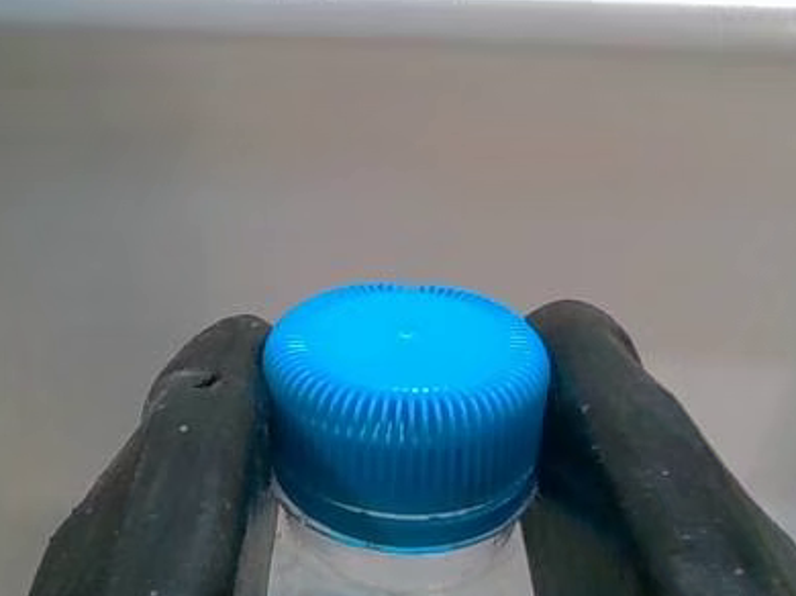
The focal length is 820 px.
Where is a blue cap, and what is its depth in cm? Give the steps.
Location: (409, 390)
Edges: (274, 417), (541, 417)
Span in pixels = 541 − 274 = 267 px
True span ≈ 2.6 cm
Distance from the camera = focal length × true span ÷ span in pixels = 820 × 2.6 ÷ 267 = 8.0 cm
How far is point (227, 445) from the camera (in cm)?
7.0
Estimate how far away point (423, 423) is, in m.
0.07
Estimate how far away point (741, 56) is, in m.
0.14
